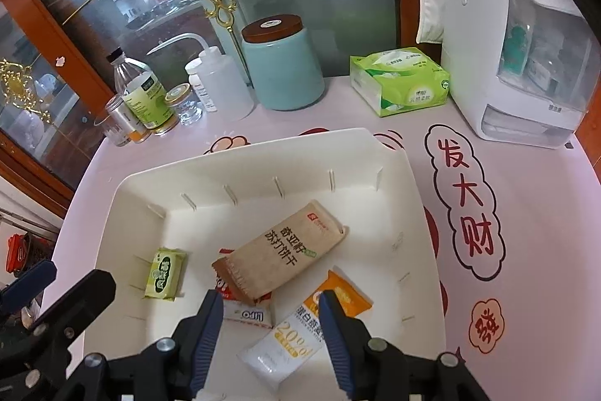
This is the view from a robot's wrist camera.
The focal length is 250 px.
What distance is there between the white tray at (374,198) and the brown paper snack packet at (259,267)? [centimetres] around 14.5 cm
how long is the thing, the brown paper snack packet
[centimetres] around 12.5 cm
